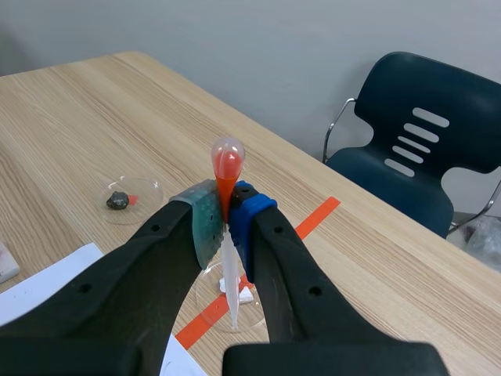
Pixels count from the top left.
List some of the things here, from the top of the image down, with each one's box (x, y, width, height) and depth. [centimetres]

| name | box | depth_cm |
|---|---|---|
| dark blue chair | [323, 52, 178, 185] | 91.4 |
| clear petri dish | [98, 176, 65, 49] | 45.0 |
| black lump | [106, 191, 23, 19] | 42.4 |
| red tape strip | [175, 197, 165, 152] | 33.1 |
| white plastic object | [0, 242, 20, 41] | 33.9 |
| white paper sheet | [0, 243, 206, 133] | 32.2 |
| clear petri dish | [195, 260, 70, 72] | 34.6 |
| white plastic object | [239, 286, 15, 18] | 34.8 |

